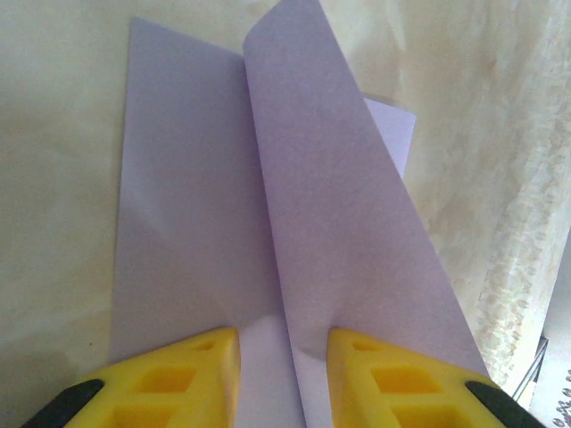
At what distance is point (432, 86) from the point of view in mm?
135

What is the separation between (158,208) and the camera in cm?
7.2

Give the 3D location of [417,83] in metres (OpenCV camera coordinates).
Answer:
(0.050, -0.049, 0.127)

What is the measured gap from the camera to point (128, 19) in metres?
0.060

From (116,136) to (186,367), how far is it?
0.047 meters

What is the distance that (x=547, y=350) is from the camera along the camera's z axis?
1.823 feet

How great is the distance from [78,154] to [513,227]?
0.964 feet

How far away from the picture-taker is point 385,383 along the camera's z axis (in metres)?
0.072

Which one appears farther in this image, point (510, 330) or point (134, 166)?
point (510, 330)

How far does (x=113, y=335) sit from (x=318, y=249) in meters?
0.047

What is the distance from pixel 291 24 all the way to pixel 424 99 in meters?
0.087

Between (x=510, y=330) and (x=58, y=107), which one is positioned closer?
(x=58, y=107)

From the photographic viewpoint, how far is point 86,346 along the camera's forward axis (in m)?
0.069

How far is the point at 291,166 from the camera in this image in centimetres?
7.5

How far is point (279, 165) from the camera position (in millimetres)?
77

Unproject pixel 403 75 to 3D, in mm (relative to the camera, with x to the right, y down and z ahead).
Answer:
(43, -49, 120)

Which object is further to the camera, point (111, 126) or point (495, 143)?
point (495, 143)

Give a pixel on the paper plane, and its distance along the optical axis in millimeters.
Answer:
(339,232), 77 millimeters
